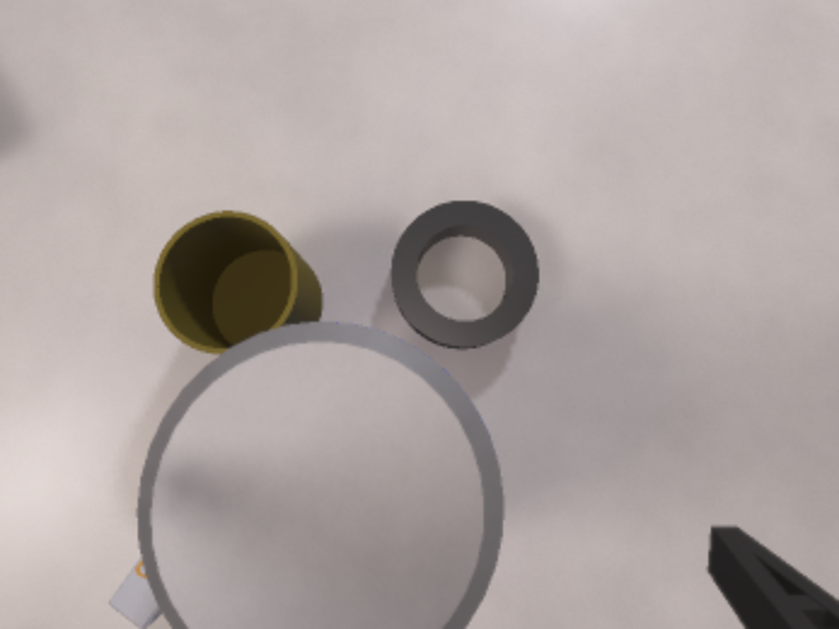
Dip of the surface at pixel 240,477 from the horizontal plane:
0°
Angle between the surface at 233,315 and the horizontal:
0°
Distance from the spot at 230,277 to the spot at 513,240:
4 inches
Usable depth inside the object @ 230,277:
2 inches
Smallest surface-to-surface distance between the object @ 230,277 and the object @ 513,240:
1 inch
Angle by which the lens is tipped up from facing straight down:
5°
